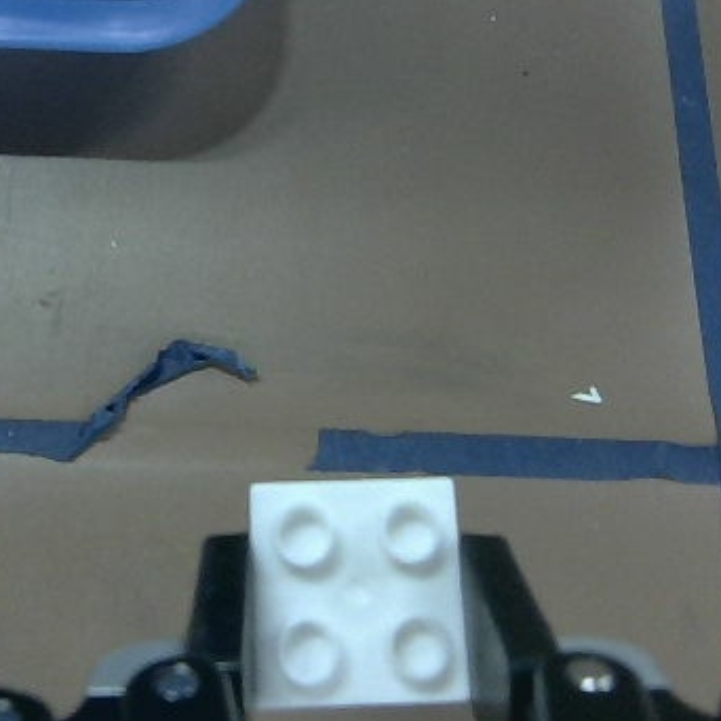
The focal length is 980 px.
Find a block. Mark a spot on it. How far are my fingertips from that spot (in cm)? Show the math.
Where the fingertips would meet: at (354, 597), depth ≈ 16.0 cm
Block: at (355, 622), depth ≈ 14.4 cm
Forward = object depth − fingertip depth = 14.4 − 16.0 = -1.6 cm
Right of the fingertips ≈ -0.1 cm
Down from the fingertips ≈ -0.2 cm
Straight-line distance = √(forward² + right² + down²) = √((-1.6)² + (-0.1)² + (-0.2)²) = 1.6 cm
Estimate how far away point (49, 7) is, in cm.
23.3
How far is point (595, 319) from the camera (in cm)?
25.2
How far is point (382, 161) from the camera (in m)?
0.26
